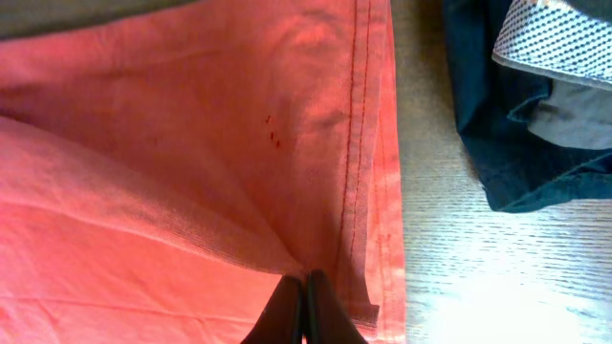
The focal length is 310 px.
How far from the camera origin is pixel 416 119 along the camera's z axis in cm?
17.4

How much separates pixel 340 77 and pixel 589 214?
0.16 m

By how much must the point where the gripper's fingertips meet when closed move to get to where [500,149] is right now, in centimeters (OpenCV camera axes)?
(8.6, -4.4, 3.8)

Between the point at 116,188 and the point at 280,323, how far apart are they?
0.21 meters

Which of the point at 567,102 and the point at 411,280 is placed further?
the point at 411,280

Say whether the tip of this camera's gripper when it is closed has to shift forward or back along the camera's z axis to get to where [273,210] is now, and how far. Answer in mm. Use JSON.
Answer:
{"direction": "forward", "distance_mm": 104}

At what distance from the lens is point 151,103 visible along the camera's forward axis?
0.21 m

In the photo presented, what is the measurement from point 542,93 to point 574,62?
0.063ft

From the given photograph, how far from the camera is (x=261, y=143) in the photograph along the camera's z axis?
193 mm

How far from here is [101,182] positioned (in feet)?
0.74

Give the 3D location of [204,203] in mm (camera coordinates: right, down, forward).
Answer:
(-67, 22, 211)

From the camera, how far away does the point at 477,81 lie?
135mm

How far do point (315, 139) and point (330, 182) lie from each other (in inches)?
1.02

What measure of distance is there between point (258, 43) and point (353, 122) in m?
0.07

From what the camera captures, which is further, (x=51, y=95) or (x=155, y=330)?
(x=155, y=330)

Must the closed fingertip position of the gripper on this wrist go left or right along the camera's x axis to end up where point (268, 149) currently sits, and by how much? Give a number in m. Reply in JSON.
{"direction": "left", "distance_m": 0.021}

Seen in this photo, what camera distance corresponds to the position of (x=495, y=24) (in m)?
0.12

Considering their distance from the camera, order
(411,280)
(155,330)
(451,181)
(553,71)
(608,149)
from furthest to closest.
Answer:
1. (155,330)
2. (411,280)
3. (451,181)
4. (608,149)
5. (553,71)

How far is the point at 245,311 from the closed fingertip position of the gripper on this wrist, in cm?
17.7

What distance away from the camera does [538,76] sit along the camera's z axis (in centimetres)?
11.4

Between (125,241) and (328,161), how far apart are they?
0.621 ft

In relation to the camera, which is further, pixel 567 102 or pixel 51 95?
pixel 51 95

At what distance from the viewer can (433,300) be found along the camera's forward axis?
21.0 centimetres

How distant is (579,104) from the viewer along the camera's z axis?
0.366 ft

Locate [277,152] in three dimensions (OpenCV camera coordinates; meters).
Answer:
(-0.016, -0.011, 0.190)

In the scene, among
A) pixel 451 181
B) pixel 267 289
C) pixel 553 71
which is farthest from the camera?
pixel 267 289

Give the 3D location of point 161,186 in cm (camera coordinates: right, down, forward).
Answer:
(-10.0, 1.1, 21.7)
